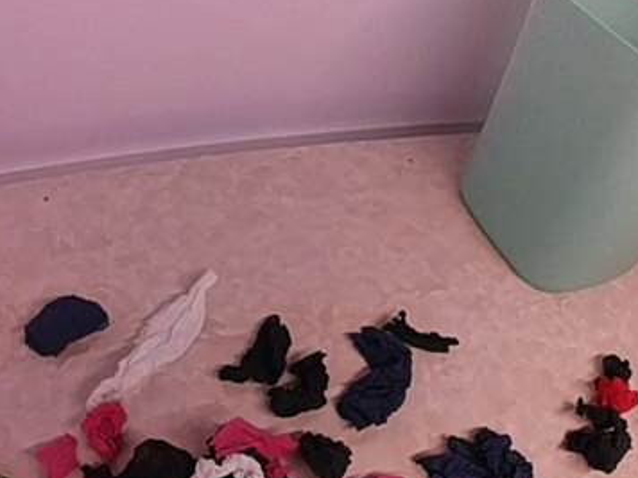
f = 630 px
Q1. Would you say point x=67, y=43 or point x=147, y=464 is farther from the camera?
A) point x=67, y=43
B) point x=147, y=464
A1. A) point x=67, y=43

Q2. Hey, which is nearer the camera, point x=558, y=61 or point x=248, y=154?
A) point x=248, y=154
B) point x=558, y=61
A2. B) point x=558, y=61

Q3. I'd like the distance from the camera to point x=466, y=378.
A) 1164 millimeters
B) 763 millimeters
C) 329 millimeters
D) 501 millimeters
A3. D) 501 millimeters

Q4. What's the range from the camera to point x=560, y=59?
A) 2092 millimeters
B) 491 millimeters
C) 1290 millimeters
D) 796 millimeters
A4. B) 491 millimeters

